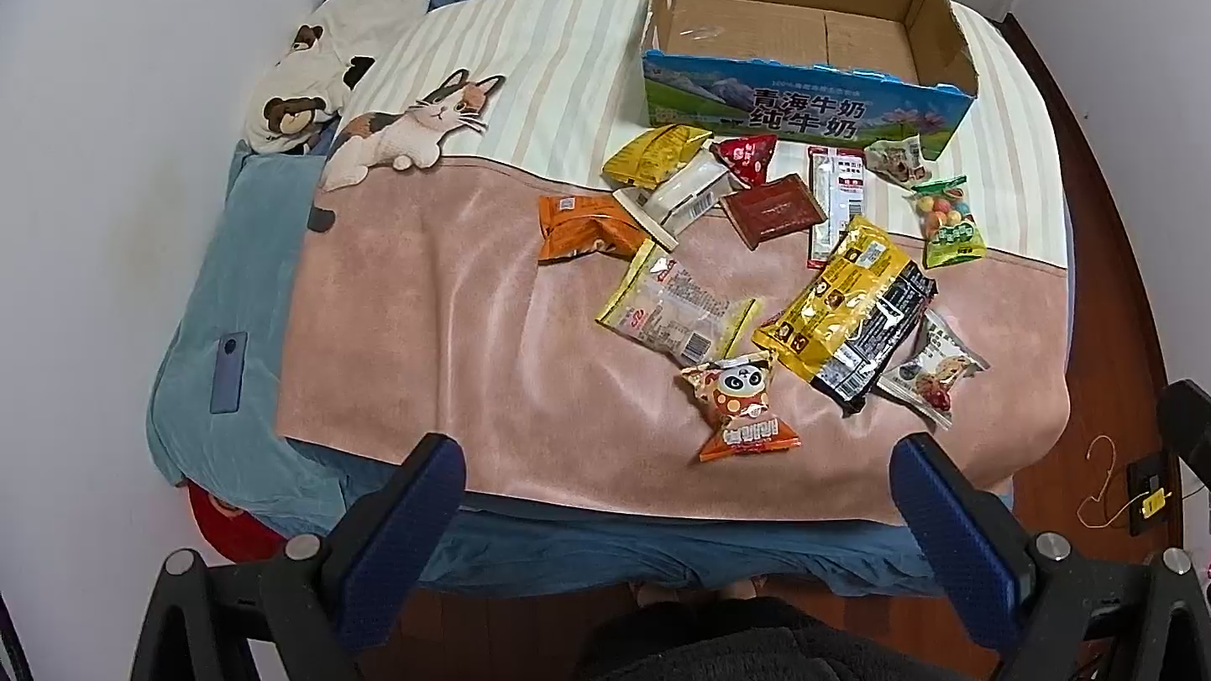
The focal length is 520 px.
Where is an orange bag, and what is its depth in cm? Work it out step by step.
Pixel: (576, 223)
Edge pixels: (541, 228), (638, 226)
Apparent size = sqrt((638 - 541)^2 + (228 - 226)^2) = 97 px
True size ≈ 11.3 cm
Depth = focal length * true size / apparent size = 520 * 11.3 / 97 = 60.6 cm
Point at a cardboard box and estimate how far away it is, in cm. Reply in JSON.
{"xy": [799, 41], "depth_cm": 68.5}
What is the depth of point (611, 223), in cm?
57.9
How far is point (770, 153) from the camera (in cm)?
62.0
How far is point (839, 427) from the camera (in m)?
0.553
